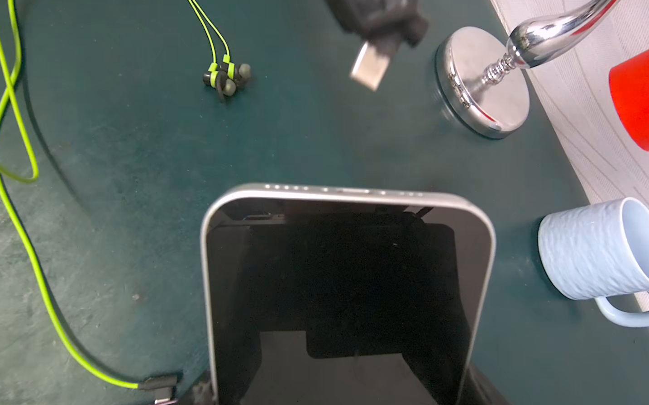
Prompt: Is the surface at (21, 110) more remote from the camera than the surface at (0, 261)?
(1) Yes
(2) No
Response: (1) Yes

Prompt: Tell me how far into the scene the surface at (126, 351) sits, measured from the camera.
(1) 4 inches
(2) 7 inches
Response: (2) 7 inches

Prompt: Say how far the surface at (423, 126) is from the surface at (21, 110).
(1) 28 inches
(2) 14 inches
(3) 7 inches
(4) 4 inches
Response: (2) 14 inches

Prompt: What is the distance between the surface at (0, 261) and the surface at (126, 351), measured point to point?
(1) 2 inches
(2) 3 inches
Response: (2) 3 inches

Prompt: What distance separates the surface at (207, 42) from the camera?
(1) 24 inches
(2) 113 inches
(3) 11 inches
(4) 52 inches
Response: (3) 11 inches

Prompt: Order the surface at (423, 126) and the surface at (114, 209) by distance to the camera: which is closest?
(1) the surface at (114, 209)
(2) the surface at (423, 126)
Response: (1) the surface at (114, 209)

